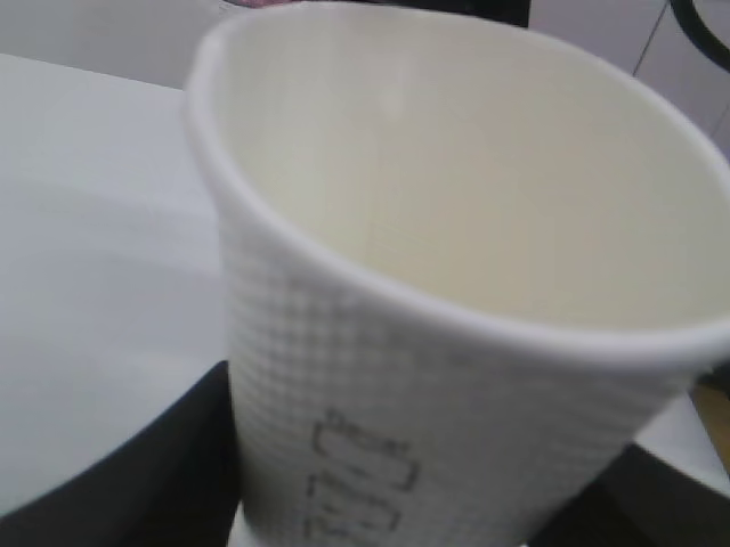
1. What's the depth to the point at (98, 522)?
0.062 meters
2. Between the point at (66, 280) and the point at (645, 45), what's the distance?
0.590 meters
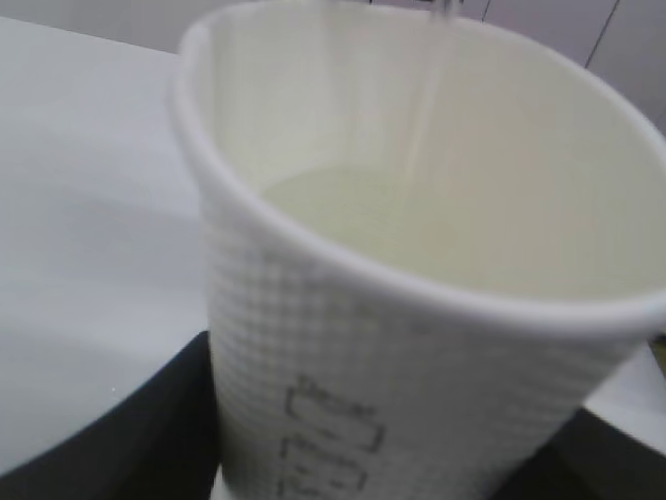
3. What's the depth to the point at (72, 386)?
0.224 meters
4. Between the point at (189, 249) and the point at (93, 12), what's the distance?
0.389 meters
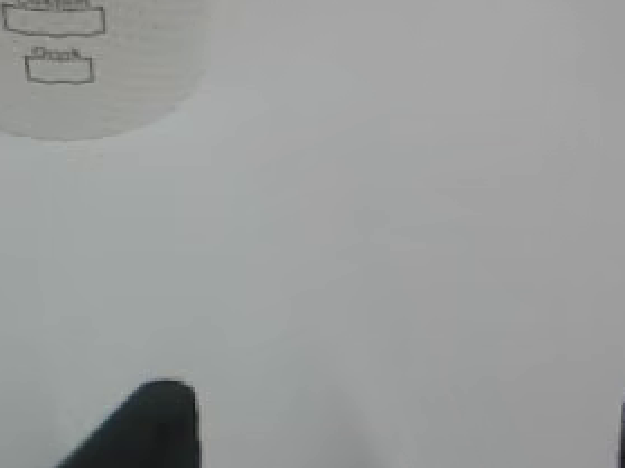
5. What's the depth to the point at (160, 451)?
0.107 meters
6. Between the point at (594, 426) and the point at (77, 431), what's the distance?
0.089 meters
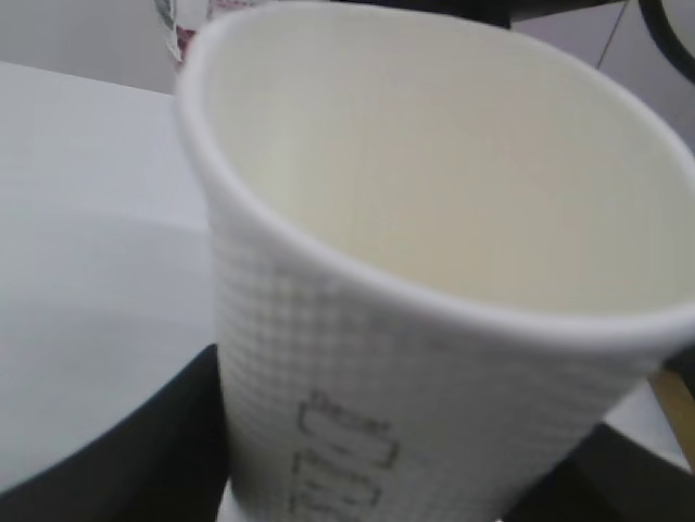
7. What's the depth to the point at (4, 84)?
0.462 meters
8. Between the point at (54, 448) and the point at (177, 405), what's the distance?
0.175 meters
